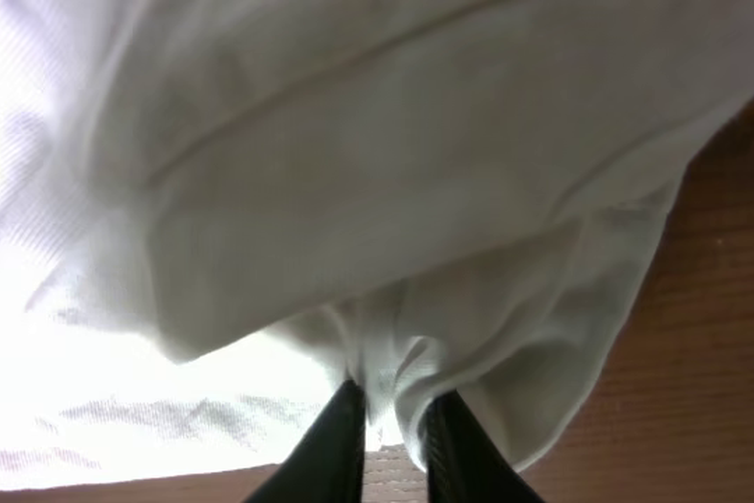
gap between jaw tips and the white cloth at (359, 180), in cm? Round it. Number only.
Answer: 5
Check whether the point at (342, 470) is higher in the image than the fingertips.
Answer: no
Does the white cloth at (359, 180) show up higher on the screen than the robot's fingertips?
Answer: yes
